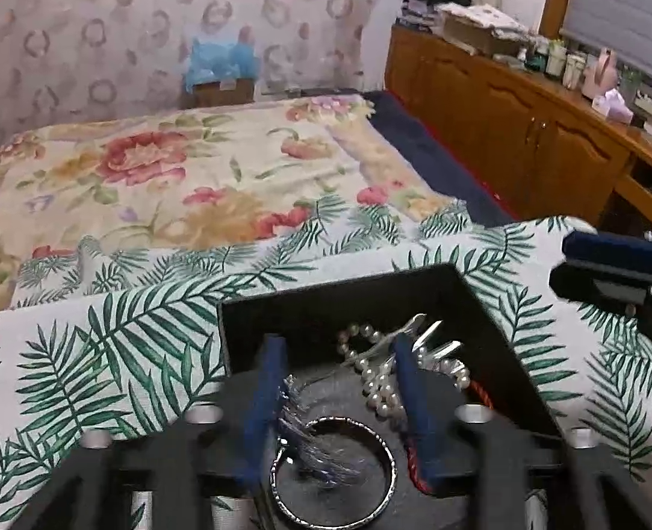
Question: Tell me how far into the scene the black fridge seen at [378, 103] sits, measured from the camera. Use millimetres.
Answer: This photo doesn't show any black fridge.

Question: farther from camera: the black open box seen at [490, 323] or the point at [167, 314]?
Answer: the point at [167, 314]

